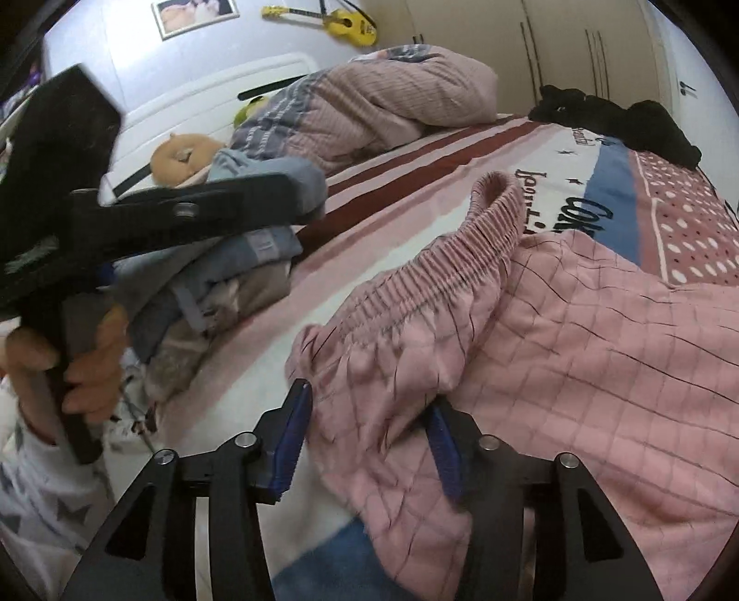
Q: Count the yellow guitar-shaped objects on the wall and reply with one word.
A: One
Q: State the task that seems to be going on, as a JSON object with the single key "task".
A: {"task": "handling or folding clothes on a bed"}
Q: Need to know the nearer one: point (305, 187) or the plush toy located at (184, 153).
A: point (305, 187)
Q: Tell me how far it is between the plush toy located at (184, 153) and point (201, 249). I need it in centimeters.
A: 127.4 centimetres
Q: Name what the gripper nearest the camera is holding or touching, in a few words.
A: pink checked garment with elastic waistband
